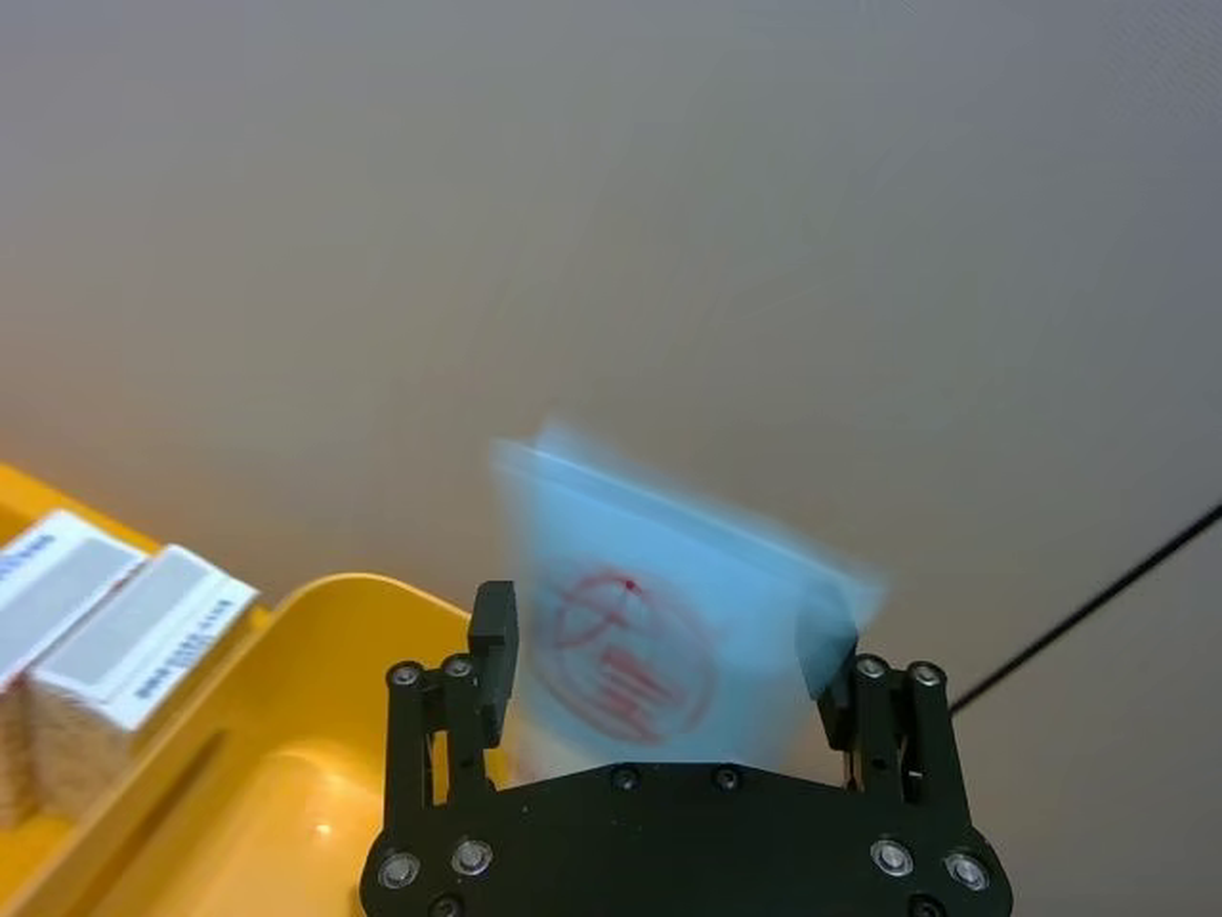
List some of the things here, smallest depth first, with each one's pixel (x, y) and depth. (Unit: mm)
- white cardboard box: [94, 700]; 220 mm
- white cardboard box: [63, 566]; 243 mm
- yellow plastic bin: [260, 795]; 314 mm

